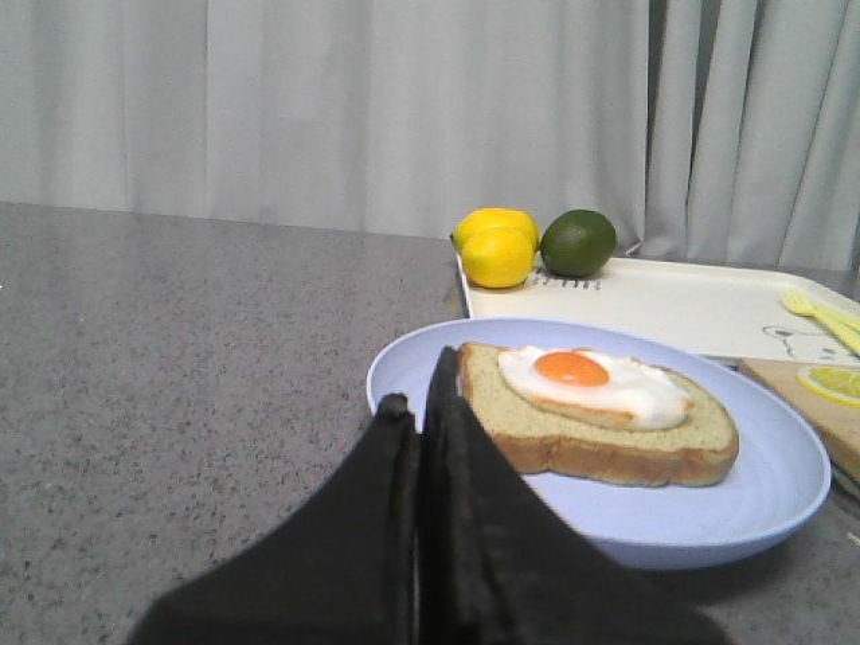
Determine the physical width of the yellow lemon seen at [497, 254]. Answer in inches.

3 inches

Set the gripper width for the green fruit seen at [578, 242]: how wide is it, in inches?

3 inches

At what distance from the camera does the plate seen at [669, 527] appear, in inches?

11 inches

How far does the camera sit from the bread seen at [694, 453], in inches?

12 inches

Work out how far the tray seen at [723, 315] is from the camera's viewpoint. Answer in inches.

23 inches

